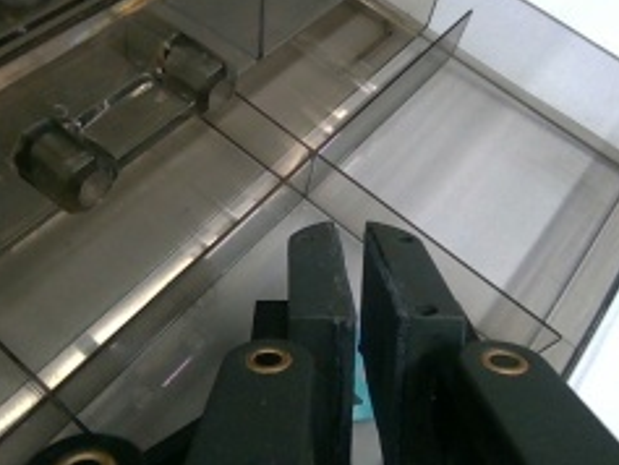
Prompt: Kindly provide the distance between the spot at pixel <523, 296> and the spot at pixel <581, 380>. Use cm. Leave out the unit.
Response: 2.2

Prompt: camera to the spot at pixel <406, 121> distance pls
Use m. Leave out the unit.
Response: 0.162

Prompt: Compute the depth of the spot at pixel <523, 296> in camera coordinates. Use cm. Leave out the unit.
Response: 13.9

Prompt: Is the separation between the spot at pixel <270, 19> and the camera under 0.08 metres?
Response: no

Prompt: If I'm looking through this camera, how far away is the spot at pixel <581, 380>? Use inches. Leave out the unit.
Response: 5.1

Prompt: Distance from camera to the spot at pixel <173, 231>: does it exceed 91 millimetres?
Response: yes

